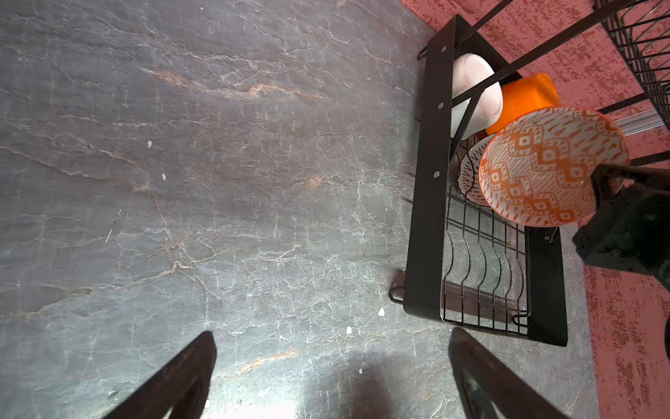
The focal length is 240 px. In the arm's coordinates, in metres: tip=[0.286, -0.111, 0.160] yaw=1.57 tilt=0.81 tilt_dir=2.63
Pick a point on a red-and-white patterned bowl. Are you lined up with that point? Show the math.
Red-and-white patterned bowl: at (550, 170)
Where the gripper would land, going straight down: (257, 298)
Gap right in the image ≈ 0.301 m
Gap up in the image ≈ 0.126 m
Image right, in the arm's axes = (cos(yaw), sin(yaw)) = (cos(1.57), sin(1.57)) = (0.001, 1.000)
Image up, in the arm's axes = (-sin(yaw), cos(yaw)) = (-1.000, 0.001)
Move = gap right × image right + gap up × image up = 0.301 × (0.001, 1.000) + 0.126 × (-1.000, 0.001) = (-0.126, 0.301) m
Goal = tip + move = (0.286, -0.111) + (-0.126, 0.301) = (0.160, 0.190) m
Length of the move = √((-0.126)² + 0.301²) = 0.326 m
Lined up (within 0.02 m)? 0.326 ≥ 0.02, so no
